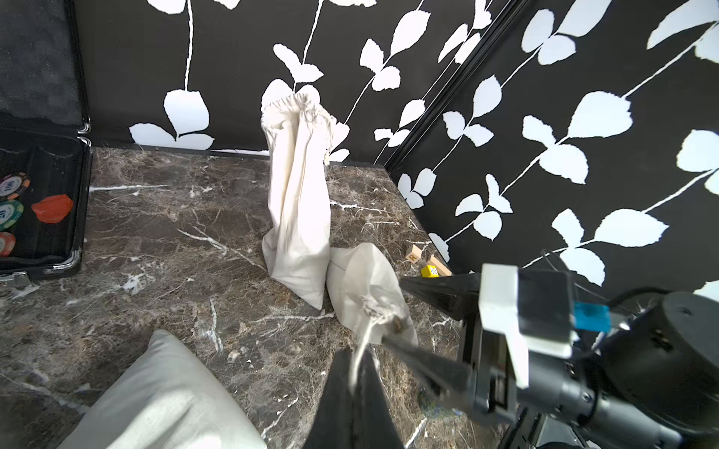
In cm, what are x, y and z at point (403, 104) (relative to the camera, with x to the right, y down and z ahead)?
(15.3, -32.2, 76.1)

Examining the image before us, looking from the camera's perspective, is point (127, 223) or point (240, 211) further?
point (240, 211)

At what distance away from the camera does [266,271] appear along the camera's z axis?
0.448m

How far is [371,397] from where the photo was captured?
0.068 meters

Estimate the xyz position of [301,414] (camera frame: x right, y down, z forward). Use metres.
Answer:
(-0.072, 0.256, 0.349)

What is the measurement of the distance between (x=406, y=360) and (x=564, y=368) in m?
0.119

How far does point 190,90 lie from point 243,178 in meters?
0.174

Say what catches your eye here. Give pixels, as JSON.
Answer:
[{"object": "drawstring", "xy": [367, 334]}]

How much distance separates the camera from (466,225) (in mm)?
798

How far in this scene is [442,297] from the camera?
0.264m

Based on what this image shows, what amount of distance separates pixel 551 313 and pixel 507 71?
758 millimetres

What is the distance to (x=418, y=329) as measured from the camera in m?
0.554

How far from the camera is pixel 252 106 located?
21.24 inches

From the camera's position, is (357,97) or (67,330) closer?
(67,330)

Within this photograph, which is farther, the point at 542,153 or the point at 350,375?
the point at 542,153

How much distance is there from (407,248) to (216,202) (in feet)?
1.588

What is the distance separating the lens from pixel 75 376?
0.265 metres

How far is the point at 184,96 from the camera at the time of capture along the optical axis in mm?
462
